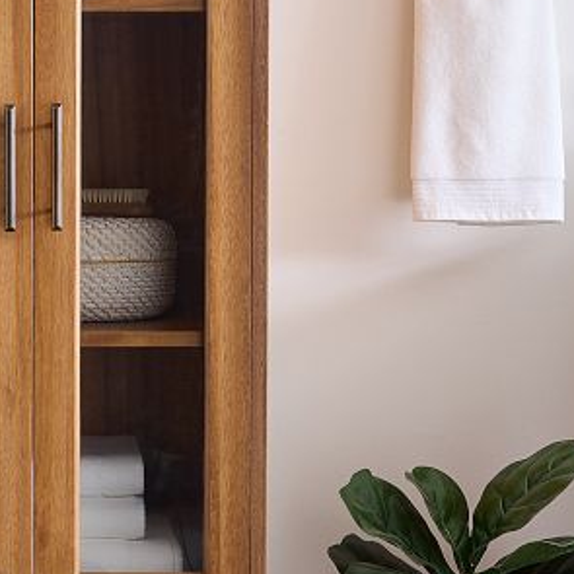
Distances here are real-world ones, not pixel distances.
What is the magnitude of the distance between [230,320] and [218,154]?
21cm

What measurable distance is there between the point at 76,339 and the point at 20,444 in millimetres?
150

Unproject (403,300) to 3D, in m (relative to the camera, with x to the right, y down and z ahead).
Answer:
(0.17, 0.02, 2.76)

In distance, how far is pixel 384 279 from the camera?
2756mm

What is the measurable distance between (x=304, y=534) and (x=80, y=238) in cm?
67

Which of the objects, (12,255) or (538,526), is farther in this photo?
(538,526)

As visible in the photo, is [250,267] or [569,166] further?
[569,166]

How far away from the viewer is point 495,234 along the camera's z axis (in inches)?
109

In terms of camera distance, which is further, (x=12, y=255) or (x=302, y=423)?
(x=302, y=423)

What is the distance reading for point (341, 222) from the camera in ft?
9.01

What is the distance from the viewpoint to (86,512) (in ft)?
7.70

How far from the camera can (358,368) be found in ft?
9.06

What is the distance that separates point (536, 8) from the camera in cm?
265

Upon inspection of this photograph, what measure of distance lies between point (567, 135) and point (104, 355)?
82 cm

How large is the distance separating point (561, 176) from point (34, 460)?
2.81 feet

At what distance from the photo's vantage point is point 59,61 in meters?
2.31

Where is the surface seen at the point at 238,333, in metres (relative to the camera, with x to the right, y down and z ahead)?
(-0.06, 0.06, 2.35)

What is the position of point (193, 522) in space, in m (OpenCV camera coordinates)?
(-0.12, 0.30, 2.36)

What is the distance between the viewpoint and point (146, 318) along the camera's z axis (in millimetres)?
2357

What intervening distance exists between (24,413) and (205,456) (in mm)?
235

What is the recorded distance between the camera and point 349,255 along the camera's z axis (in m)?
2.75
